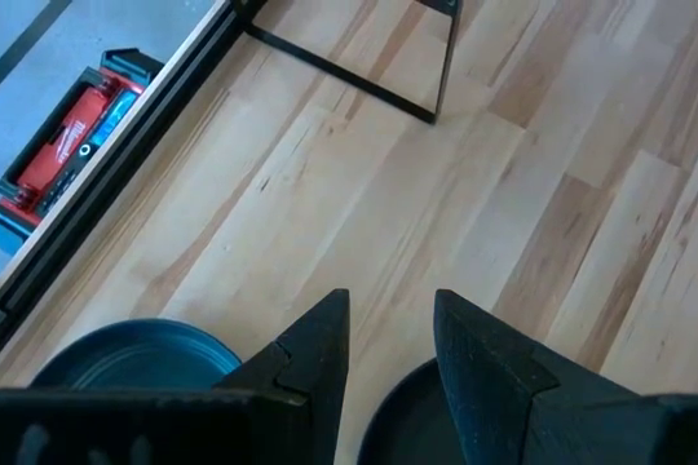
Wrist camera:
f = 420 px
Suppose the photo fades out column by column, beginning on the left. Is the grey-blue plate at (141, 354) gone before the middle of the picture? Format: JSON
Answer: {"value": "yes"}
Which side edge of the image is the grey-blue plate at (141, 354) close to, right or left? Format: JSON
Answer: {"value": "left"}
